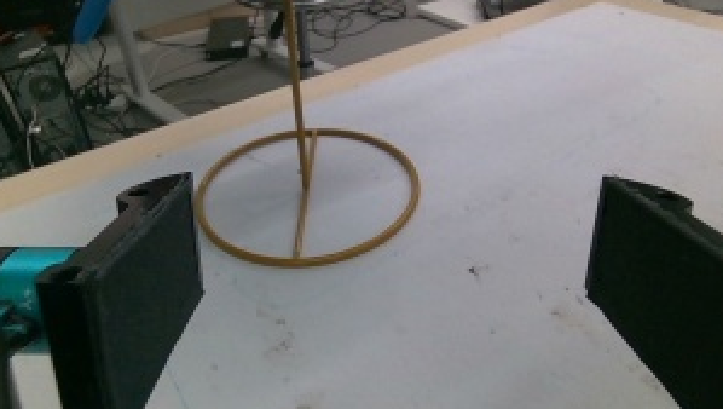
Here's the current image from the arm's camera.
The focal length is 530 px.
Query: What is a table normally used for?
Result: Putting things on or working at
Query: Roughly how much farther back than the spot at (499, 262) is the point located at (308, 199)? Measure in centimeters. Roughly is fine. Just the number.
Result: 6
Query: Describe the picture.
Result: A gold-coloured ring-shaped base with an upright rod sits on a scuffed white table between two black gripper fingers, with cables and computer equipment on the floor behind.
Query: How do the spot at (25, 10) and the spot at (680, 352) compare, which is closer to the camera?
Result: spot at (680, 352)
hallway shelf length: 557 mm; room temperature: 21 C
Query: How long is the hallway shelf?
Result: 557 mm
